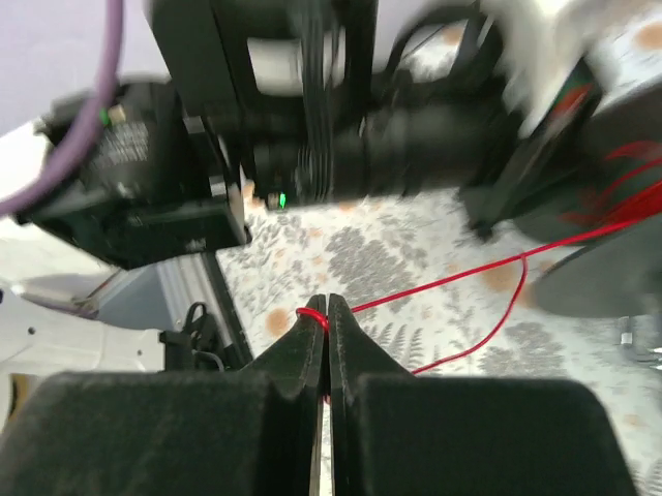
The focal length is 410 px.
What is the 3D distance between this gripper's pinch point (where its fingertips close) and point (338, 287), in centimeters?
41.7

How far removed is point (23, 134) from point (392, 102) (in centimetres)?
16.9

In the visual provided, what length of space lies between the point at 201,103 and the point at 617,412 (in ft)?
1.48

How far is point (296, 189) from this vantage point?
0.18 metres

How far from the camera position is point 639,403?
381 mm

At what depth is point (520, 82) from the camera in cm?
15.6

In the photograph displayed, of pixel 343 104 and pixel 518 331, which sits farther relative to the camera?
pixel 518 331

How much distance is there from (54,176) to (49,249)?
38 millimetres

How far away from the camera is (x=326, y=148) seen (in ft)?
0.54

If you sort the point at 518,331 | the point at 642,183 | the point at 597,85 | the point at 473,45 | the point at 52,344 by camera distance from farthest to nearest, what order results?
the point at 518,331 → the point at 52,344 → the point at 642,183 → the point at 473,45 → the point at 597,85

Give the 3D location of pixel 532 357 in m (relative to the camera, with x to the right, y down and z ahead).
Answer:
(0.215, 0.112, 0.433)

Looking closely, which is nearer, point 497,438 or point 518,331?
point 497,438

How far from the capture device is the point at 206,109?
14.3cm

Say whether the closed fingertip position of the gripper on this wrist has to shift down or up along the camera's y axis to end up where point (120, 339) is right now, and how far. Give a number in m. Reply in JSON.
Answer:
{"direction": "down", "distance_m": 0.074}

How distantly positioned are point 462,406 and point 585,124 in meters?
0.18

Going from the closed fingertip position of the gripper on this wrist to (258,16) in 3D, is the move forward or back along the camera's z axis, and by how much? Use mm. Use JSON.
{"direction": "back", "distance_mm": 35}

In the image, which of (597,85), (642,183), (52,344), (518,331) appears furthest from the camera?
(518,331)

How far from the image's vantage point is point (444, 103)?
0.579 feet

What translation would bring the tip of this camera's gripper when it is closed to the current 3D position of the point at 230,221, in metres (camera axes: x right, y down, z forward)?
(-0.041, -0.032, 0.022)

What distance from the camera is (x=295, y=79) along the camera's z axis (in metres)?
0.13

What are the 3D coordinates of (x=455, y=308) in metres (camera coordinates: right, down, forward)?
(0.149, 0.067, 0.486)

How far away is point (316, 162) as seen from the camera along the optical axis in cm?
16.8

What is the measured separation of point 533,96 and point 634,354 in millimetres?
364

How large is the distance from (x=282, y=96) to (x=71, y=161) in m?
0.10

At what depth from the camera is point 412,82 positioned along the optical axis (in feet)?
0.59

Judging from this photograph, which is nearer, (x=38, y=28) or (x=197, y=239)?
(x=197, y=239)

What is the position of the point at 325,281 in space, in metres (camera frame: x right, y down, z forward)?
(-0.009, 0.041, 0.578)
